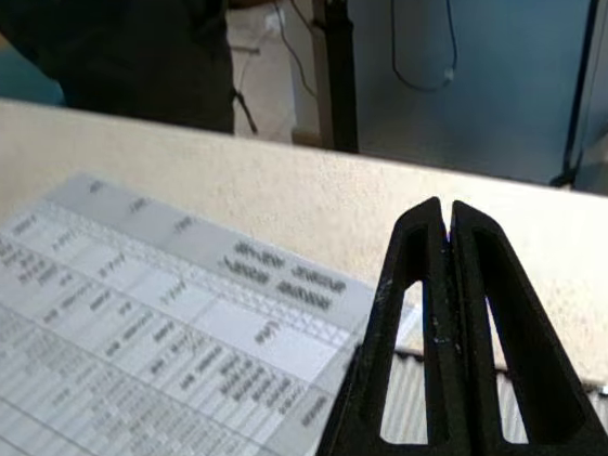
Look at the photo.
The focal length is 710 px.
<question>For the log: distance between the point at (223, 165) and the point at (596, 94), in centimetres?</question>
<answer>138.9</answer>
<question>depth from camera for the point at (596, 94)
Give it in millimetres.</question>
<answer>1662</answer>
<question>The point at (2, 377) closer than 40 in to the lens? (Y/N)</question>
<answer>Y.</answer>
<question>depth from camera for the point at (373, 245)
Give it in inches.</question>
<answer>18.0</answer>
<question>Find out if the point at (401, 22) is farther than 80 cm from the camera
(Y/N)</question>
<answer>Y.</answer>
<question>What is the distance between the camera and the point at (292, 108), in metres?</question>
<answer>1.735</answer>
